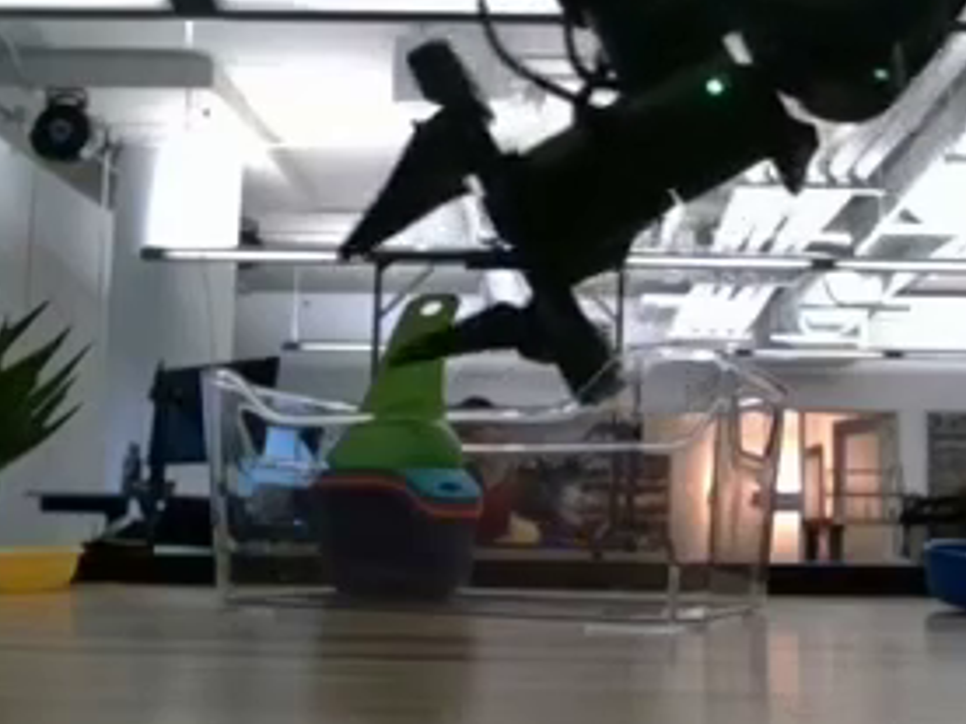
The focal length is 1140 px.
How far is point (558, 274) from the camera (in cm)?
53.7
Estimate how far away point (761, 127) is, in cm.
49.9
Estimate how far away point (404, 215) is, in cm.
55.4
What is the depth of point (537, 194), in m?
0.515
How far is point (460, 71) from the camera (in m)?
0.526
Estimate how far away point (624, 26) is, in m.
0.516
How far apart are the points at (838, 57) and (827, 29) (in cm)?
1.5
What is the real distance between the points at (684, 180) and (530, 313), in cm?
9.2
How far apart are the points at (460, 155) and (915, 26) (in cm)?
20.7
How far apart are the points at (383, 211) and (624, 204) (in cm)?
12.0
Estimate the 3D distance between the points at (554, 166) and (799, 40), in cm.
11.8
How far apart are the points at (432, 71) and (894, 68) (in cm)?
20.5
